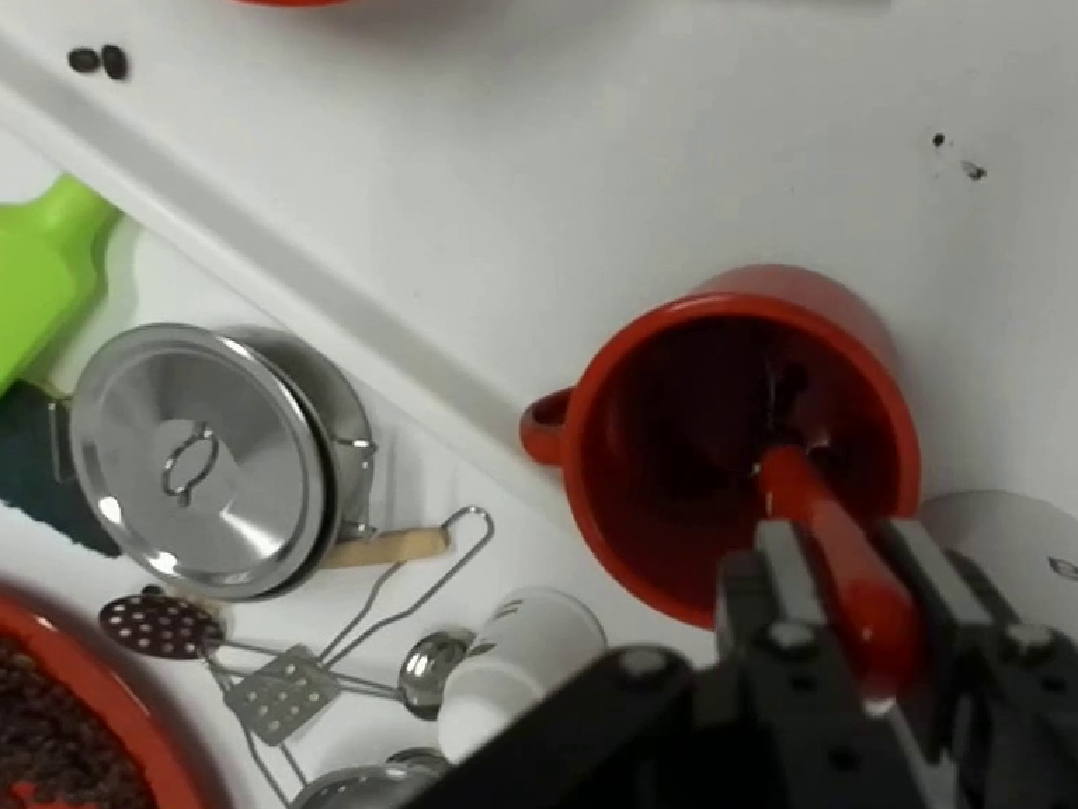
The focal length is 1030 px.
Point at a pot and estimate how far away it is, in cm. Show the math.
Position in the image: (221, 447)
Endpoints: (71, 457), (370, 468)
Size in the image = √((370 − 71)² + (468 − 457)²) = 299 px
True size ≈ 9.8 cm
Distance = focal length × true size / size in the image = 1030 × 9.8 / 299 = 33.8 cm
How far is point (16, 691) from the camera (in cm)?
42.7
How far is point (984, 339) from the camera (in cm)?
30.4
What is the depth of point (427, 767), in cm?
38.4
